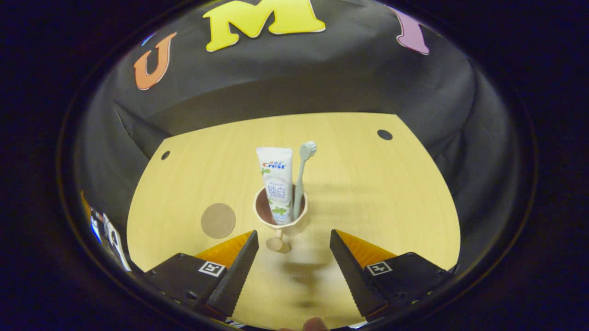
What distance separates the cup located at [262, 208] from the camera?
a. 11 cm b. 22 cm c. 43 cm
b
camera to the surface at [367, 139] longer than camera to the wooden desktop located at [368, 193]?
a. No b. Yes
b
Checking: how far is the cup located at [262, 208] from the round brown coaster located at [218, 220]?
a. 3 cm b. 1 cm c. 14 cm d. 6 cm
c
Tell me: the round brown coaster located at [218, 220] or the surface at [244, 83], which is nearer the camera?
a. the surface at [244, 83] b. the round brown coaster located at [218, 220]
b
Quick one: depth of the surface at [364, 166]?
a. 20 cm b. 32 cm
b
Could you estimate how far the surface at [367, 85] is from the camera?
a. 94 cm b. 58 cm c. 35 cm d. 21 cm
c
